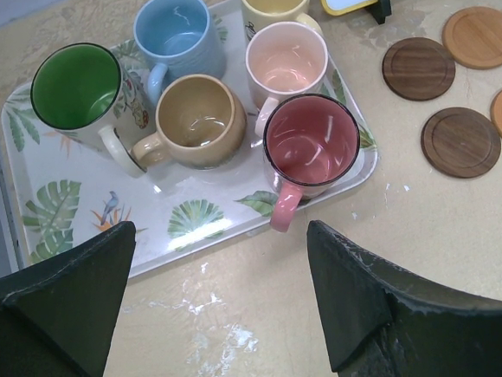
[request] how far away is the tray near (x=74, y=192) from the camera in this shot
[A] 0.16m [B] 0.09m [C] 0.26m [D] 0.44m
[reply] [D]
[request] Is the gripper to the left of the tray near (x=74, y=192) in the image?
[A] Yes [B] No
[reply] [B]
